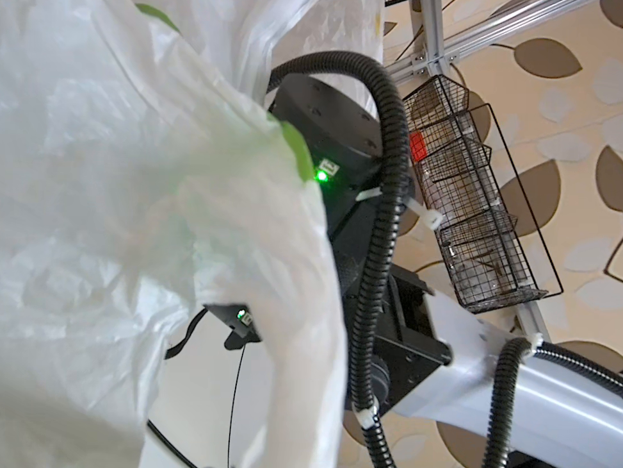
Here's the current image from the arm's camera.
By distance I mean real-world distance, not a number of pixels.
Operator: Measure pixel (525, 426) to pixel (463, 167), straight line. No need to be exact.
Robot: 0.62 m
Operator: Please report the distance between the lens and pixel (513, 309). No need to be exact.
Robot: 0.81 m
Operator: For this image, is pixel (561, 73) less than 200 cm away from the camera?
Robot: yes
